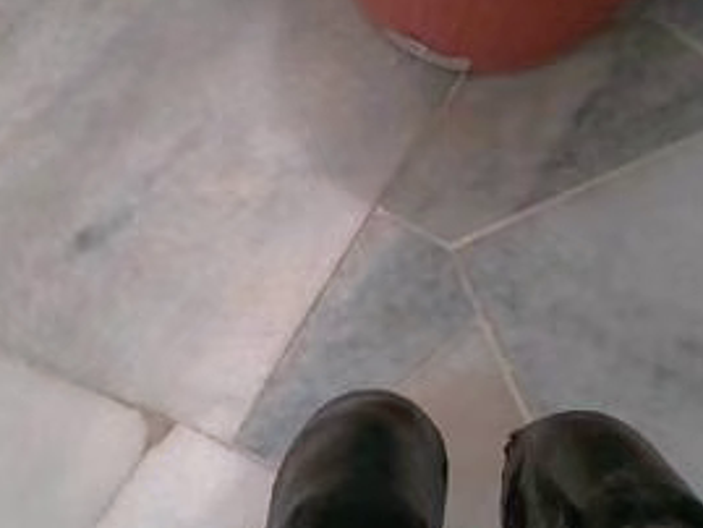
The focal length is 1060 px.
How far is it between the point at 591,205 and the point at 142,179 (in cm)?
27.7

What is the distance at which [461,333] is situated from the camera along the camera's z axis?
64.7 cm

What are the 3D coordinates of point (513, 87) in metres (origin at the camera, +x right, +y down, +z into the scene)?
(0.102, -0.108, 0.673)

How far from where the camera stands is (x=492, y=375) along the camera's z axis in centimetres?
64.4

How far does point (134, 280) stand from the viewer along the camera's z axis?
0.642m

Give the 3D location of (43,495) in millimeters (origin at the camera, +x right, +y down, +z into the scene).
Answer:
(-183, 138, 618)

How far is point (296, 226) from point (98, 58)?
157 millimetres

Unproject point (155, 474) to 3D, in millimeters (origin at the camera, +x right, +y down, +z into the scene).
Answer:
(-117, 127, 623)

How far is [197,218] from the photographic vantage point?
0.650 meters

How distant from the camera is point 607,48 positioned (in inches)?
26.78

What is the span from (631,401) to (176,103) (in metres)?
0.335

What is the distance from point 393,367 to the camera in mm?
641

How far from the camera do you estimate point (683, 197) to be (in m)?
0.668

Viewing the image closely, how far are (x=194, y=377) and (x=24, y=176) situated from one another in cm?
15.8

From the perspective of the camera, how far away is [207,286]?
644 millimetres

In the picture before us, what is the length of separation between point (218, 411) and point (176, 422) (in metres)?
0.026

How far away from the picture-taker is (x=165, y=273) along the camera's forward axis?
2.112 ft

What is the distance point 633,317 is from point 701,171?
0.104m
